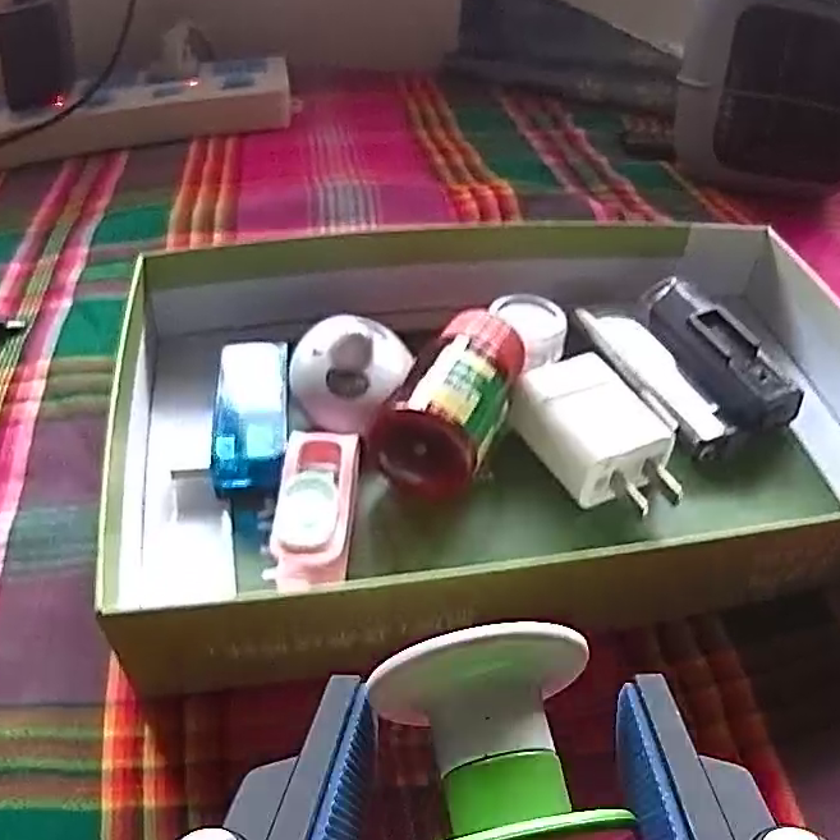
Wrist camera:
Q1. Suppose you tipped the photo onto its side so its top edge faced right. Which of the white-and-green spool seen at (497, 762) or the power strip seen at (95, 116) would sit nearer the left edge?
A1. The white-and-green spool.

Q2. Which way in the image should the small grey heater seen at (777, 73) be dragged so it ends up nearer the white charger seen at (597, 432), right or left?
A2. Left.

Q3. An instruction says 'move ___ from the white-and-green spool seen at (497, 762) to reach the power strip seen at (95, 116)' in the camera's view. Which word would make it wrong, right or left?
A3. Right.

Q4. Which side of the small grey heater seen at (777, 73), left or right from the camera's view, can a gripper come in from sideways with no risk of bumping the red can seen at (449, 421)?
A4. Right.

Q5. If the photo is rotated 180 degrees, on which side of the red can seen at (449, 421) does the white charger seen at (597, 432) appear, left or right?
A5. Left.

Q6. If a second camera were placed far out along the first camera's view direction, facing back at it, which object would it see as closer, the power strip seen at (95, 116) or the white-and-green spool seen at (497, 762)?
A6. The power strip.

